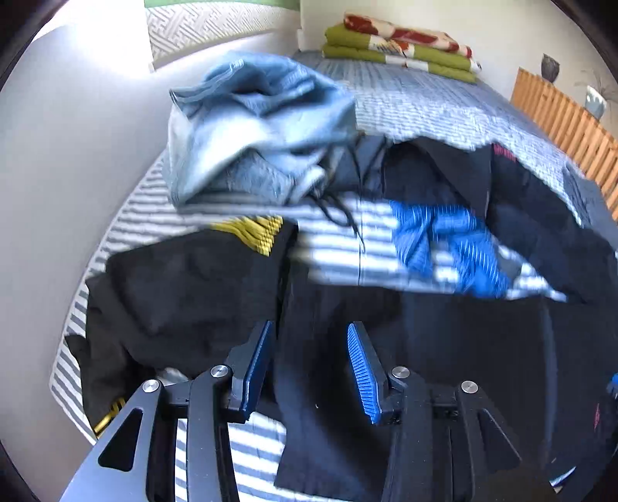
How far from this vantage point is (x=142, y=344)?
131 mm

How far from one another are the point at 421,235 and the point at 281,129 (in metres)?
0.199

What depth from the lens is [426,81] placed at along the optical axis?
2.389ft

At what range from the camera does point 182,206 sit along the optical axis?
303 mm

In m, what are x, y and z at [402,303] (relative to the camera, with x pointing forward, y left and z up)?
(0.201, -0.083, -0.037)

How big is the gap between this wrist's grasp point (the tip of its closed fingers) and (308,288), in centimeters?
6.6

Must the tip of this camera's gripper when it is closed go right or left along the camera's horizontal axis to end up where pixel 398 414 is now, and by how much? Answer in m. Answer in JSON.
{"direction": "right", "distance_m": 0.027}

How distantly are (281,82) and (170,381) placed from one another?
37.8 centimetres

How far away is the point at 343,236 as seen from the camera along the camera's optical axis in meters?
0.259

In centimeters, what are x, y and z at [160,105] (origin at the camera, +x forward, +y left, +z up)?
(34.0, 31.5, 32.6)

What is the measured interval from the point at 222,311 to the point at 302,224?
145 mm

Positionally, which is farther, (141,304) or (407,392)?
(141,304)

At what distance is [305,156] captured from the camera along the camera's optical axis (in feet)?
0.822

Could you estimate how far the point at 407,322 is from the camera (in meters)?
0.189

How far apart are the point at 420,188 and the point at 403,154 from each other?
0.147 ft

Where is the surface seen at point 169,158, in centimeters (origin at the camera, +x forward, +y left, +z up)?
(28.6, 21.2, 15.5)

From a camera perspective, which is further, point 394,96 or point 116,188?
point 394,96

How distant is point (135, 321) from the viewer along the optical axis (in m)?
0.138

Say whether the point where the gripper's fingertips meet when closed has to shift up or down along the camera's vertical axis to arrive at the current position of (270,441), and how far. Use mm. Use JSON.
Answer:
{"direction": "down", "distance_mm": 117}

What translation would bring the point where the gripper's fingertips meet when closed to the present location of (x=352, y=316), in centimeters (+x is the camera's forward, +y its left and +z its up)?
(6.1, -3.5, -1.0)

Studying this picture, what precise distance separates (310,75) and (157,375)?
0.411 metres

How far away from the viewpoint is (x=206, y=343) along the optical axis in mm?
149

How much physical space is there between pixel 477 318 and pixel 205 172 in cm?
34.1

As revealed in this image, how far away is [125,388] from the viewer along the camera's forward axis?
0.137 metres

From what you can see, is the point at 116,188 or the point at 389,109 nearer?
the point at 116,188

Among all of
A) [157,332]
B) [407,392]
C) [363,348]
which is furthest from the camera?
[157,332]

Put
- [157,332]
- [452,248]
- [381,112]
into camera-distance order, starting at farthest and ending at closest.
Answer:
[381,112] → [452,248] → [157,332]
